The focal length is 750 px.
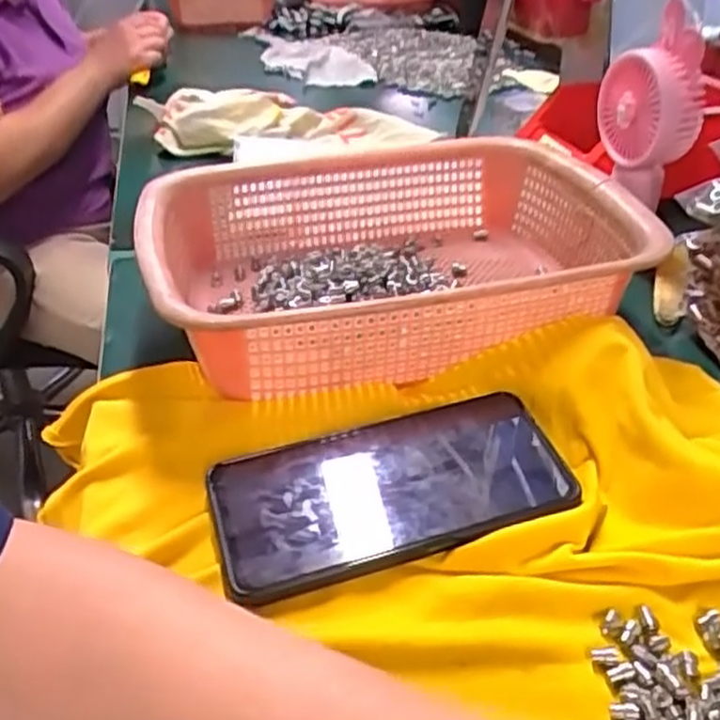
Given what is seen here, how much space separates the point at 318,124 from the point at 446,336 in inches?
18.52

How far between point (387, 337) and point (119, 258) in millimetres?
267

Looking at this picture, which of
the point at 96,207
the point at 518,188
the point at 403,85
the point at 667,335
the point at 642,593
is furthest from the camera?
the point at 96,207

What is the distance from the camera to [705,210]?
1.420 feet

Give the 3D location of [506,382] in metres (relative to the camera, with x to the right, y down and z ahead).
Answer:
(0.078, 0.012, 0.403)

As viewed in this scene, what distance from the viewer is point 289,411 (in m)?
0.39

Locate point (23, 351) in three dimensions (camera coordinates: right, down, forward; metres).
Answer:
(-0.496, -0.013, 1.109)

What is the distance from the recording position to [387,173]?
0.54m

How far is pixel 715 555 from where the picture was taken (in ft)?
1.05

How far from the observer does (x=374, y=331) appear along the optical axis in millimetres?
385

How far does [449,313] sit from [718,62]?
63.8 cm

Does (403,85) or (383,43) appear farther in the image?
(383,43)

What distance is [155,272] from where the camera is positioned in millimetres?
382

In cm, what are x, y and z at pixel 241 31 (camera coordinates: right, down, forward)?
(-20.8, -57.6, 132.1)

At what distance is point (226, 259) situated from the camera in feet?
1.74

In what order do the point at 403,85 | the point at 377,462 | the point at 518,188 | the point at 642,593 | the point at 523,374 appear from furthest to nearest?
the point at 403,85 > the point at 518,188 > the point at 523,374 > the point at 377,462 > the point at 642,593

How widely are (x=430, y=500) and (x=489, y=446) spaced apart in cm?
4.5

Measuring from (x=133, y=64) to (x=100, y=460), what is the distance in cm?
76.4

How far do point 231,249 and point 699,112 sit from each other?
0.33 metres

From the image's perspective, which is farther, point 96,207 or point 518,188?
point 96,207

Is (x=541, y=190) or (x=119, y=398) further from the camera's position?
(x=541, y=190)

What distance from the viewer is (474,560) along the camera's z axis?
32.4 centimetres

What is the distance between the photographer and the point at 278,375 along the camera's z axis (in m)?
0.40
